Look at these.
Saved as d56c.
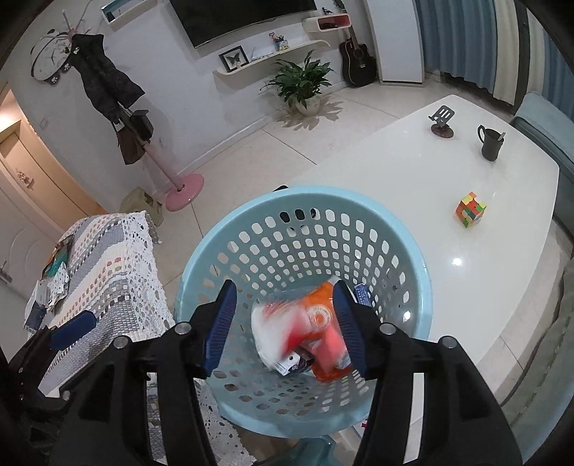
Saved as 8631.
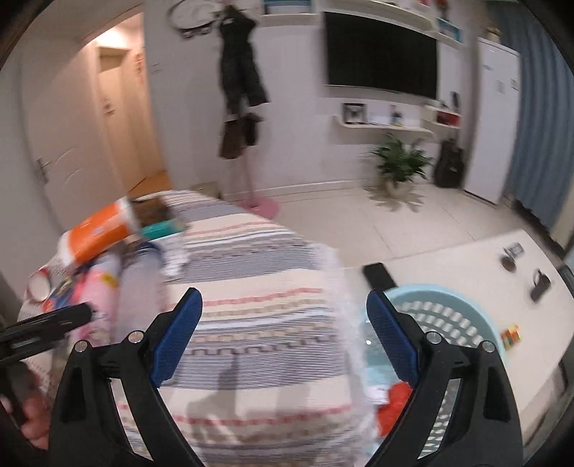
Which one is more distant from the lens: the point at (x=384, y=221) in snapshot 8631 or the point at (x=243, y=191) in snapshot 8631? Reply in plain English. Between the point at (x=384, y=221) in snapshot 8631 and the point at (x=243, y=191) in snapshot 8631, the greater distance from the camera belongs to the point at (x=243, y=191) in snapshot 8631.
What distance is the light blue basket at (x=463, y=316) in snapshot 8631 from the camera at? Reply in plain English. The light blue basket at (x=463, y=316) in snapshot 8631 appears at a camera distance of 248 mm.
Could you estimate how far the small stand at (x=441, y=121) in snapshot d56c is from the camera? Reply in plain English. The camera sees the small stand at (x=441, y=121) in snapshot d56c at a depth of 556 mm.
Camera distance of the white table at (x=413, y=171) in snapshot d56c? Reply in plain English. The white table at (x=413, y=171) in snapshot d56c lies at roughly 538 mm from the camera.
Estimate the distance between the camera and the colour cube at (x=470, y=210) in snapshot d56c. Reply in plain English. The distance between the camera and the colour cube at (x=470, y=210) in snapshot d56c comes out to 374 mm.
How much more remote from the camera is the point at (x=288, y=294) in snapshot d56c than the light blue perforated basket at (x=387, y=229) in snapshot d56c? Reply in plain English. The range offset of the point at (x=288, y=294) in snapshot d56c beyond the light blue perforated basket at (x=387, y=229) in snapshot d56c is 173 mm.
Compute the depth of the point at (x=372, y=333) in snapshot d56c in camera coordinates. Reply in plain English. The point at (x=372, y=333) in snapshot d56c sits 75 mm from the camera.
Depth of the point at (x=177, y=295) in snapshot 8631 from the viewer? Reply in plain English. The point at (x=177, y=295) in snapshot 8631 has a depth from the camera of 224 mm.
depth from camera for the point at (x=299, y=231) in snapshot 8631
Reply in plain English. From the look of it, the point at (x=299, y=231) in snapshot 8631 is 1480 mm from the camera.
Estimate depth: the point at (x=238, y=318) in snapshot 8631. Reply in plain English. The range from the camera to the point at (x=238, y=318) in snapshot 8631 is 203 mm.
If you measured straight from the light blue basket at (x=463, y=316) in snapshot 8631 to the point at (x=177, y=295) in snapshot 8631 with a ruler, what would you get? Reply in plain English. Going straight from the light blue basket at (x=463, y=316) in snapshot 8631 to the point at (x=177, y=295) in snapshot 8631 covers 411 mm.
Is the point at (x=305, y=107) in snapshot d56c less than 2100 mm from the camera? yep
